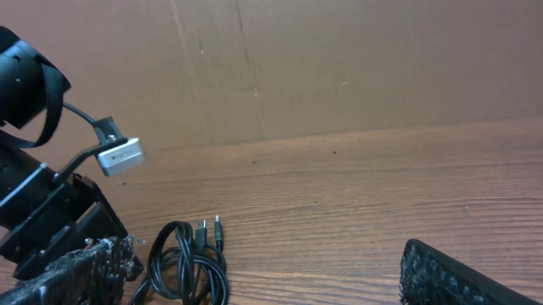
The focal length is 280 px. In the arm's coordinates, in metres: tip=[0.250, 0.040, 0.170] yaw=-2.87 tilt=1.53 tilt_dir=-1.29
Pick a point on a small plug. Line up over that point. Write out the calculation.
Small plug: pixel (217, 220)
Going straight down, the gripper lands: below the image
Offset right in the image: about -0.104 m
Offset up in the image: about 0.229 m
Image right, in the arm's axes = (cos(yaw), sin(yaw)) = (cos(-2.87), sin(-2.87)) = (-0.963, -0.268)
Image up, in the arm's axes = (-sin(yaw), cos(yaw)) = (0.268, -0.963)
Move = offset right * image right + offset up * image up = -0.104 * (-0.963, -0.268) + 0.229 * (0.268, -0.963) = (0.162, -0.193) m
Target = tip + move = (0.250, 0.040) + (0.162, -0.193) = (0.412, -0.153) m
Distance to move = sqrt(0.162^2 + (-0.193)^2) = 0.252 m
Already lined up (within 0.02 m)? 0.252 >= 0.02, so no
